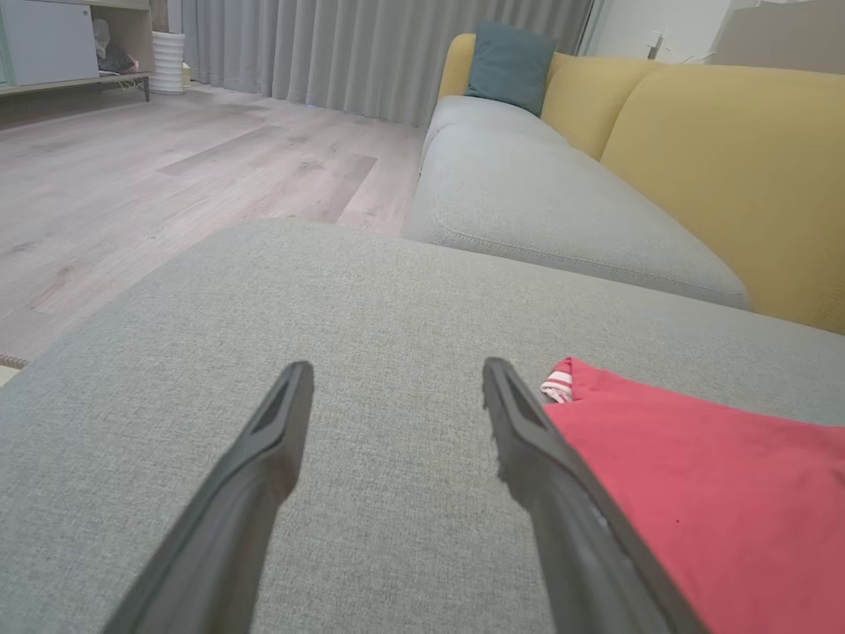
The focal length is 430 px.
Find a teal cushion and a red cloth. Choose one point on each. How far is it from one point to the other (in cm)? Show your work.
Teal cushion: pixel (514, 51), depth: about 241.4 cm
Red cloth: pixel (749, 491), depth: about 20.0 cm
Difference in the image plane: about 177.4 cm
Depth difference = 241.4 - 20.0 = 221.4 cm
Distance = sqrt(difference in the image plane^2 + depth difference^2) = sqrt(177.4^2 + 221.4^2) = 283.7 cm
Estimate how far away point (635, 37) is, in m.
2.165
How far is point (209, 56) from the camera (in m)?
3.380
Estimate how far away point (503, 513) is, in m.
0.216
